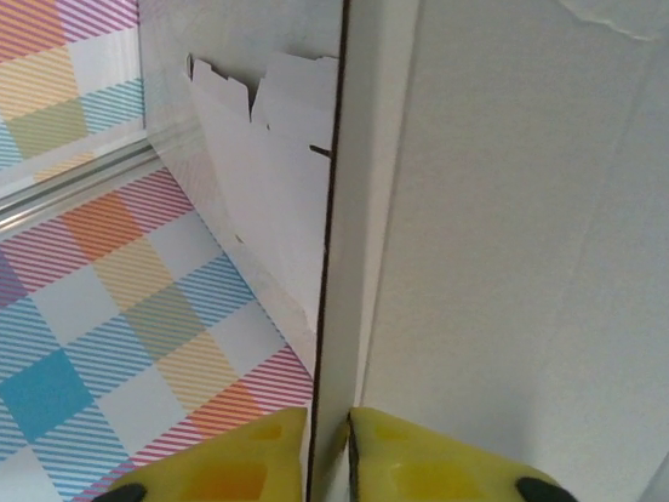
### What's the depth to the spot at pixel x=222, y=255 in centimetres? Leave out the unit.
74.8

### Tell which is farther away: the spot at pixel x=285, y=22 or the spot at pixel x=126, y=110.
spot at pixel x=126, y=110

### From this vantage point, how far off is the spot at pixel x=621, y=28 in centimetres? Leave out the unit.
11.7

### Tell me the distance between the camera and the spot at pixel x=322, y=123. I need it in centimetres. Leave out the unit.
30.9

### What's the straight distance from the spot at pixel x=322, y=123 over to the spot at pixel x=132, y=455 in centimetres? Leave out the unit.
53.7

